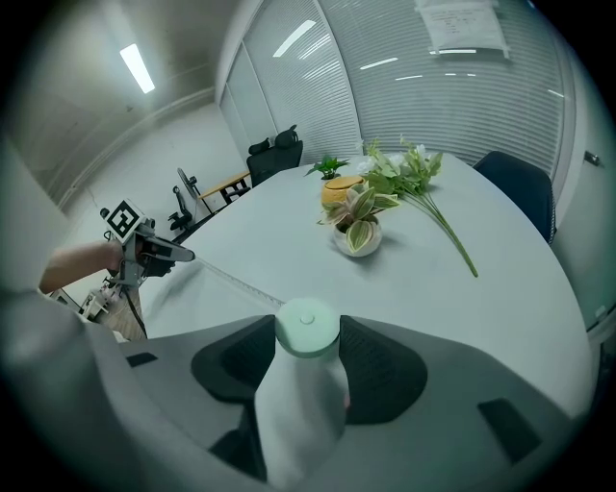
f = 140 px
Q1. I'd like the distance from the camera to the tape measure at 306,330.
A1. Approx. 9.8 cm

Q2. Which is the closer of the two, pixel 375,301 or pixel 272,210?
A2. Pixel 375,301

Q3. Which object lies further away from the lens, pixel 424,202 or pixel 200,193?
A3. Pixel 200,193

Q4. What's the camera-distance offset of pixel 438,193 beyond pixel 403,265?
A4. Approx. 8.7 cm

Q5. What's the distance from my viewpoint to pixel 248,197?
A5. Approx. 63.1 cm

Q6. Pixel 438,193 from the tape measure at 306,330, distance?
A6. Approx. 37.2 cm

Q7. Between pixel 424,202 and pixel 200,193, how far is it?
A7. Approx. 403.1 cm

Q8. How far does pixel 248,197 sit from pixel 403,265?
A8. Approx. 65.5 cm

